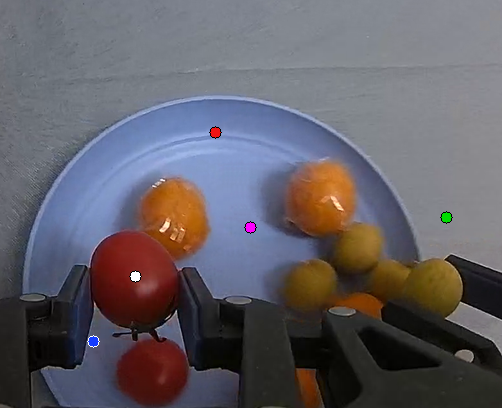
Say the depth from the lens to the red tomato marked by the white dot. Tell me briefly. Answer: Close to 13.7 centimetres.
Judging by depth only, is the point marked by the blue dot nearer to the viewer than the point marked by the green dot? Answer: yes
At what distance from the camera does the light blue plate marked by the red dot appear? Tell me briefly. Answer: It's 26.4 centimetres away.
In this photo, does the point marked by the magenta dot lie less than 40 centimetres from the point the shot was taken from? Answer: yes
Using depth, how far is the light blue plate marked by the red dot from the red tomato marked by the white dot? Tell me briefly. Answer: Around 14.1 centimetres, point to point.
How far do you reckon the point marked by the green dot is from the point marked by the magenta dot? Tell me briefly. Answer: I'd say 13.5 centimetres.
